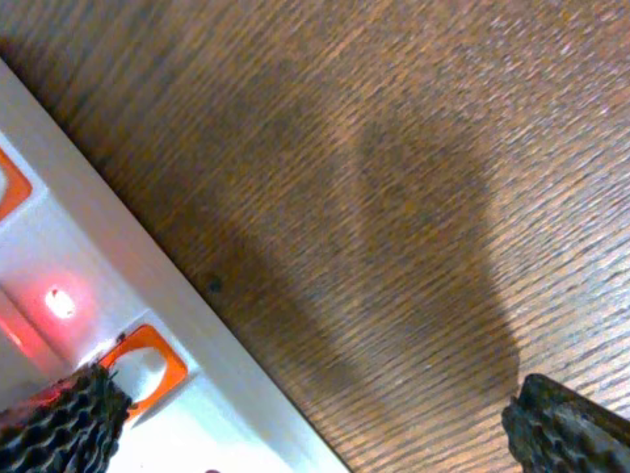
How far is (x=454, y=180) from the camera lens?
9.2 centimetres

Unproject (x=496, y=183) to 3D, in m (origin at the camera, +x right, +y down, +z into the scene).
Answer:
(0.039, -0.011, 0.090)

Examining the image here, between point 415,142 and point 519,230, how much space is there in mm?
29

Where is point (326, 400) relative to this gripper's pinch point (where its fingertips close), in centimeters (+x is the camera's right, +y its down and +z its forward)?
(0.3, 1.0, 2.0)

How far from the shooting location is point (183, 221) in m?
0.11

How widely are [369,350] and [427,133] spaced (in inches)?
2.14

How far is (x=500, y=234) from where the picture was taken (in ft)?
0.30

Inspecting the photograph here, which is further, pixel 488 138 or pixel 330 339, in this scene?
pixel 330 339

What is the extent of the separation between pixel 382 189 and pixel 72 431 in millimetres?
79

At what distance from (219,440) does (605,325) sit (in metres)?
0.09

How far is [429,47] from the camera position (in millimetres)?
86

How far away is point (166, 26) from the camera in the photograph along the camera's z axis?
0.324 ft

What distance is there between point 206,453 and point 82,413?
30mm

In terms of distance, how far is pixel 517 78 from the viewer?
0.08 m

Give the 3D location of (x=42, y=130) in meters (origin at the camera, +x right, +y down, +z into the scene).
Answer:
(-0.067, -0.026, 0.105)

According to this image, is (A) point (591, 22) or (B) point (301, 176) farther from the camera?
(B) point (301, 176)

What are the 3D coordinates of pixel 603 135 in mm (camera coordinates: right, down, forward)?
(56, -20, 82)

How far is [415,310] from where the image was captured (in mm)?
102

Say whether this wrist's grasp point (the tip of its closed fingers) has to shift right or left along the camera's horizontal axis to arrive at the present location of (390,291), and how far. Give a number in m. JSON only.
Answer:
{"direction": "right", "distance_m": 0.018}

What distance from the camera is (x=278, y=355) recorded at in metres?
0.12

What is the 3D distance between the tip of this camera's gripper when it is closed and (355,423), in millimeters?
27

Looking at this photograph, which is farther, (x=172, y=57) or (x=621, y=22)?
(x=172, y=57)

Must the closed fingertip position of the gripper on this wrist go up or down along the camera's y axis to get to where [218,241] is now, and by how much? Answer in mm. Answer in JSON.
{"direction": "up", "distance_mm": 33}

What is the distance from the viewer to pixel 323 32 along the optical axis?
90 millimetres

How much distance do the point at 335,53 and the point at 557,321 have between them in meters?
0.08
